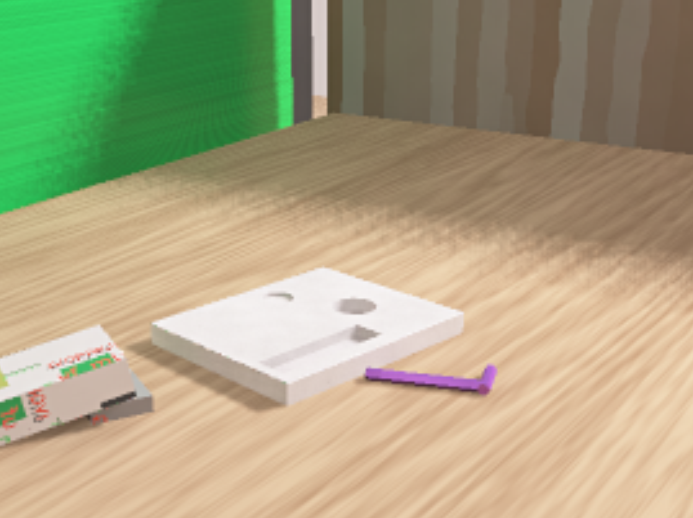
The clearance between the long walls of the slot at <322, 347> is 2.3 cm.
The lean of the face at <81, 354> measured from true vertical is 81 deg.
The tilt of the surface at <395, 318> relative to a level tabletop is 0 deg.
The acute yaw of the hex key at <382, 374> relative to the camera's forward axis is 75 deg.
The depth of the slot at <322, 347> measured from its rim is 0.8 cm.
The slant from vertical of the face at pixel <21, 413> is 0 deg.
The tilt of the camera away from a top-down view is 72 deg.
